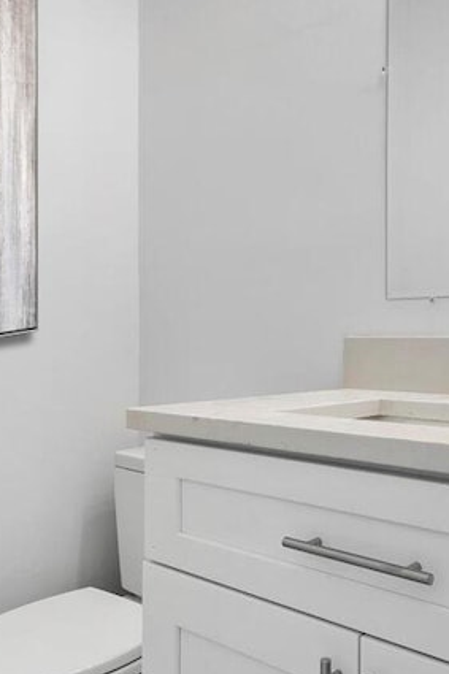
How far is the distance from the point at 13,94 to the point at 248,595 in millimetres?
1322

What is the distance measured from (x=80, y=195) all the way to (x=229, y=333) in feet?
1.72

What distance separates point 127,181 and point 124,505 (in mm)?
836

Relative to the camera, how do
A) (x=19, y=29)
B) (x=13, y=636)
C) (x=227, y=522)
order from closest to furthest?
1. (x=227, y=522)
2. (x=13, y=636)
3. (x=19, y=29)

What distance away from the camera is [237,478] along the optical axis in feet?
3.48

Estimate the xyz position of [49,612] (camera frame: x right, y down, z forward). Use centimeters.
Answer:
(-36, 57, 168)

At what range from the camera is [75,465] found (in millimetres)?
2036

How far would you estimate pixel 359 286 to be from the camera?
5.32 feet

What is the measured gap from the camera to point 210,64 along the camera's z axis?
76.7 inches

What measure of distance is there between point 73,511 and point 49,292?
541 millimetres

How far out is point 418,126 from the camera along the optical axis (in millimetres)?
1510

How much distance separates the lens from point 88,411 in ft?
6.77

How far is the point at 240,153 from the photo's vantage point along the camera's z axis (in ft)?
6.15

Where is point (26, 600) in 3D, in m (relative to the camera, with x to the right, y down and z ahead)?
(-0.47, 0.62, 1.93)

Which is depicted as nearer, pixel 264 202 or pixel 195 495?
pixel 195 495

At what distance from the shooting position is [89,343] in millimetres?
2071

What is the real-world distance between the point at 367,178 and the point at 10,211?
0.82 metres

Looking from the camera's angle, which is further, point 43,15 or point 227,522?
point 43,15

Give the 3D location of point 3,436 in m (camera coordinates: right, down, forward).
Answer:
(-0.51, 0.23, 1.90)

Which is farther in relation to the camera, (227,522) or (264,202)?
(264,202)

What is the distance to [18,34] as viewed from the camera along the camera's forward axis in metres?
1.89

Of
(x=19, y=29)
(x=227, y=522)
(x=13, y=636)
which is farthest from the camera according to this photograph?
(x=19, y=29)

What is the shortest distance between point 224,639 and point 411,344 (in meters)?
0.67
